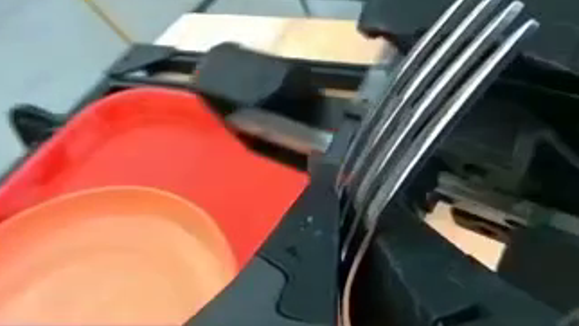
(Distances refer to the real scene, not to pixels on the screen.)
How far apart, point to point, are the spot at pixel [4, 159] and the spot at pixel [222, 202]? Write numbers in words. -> two hundred one centimetres
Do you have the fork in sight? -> yes
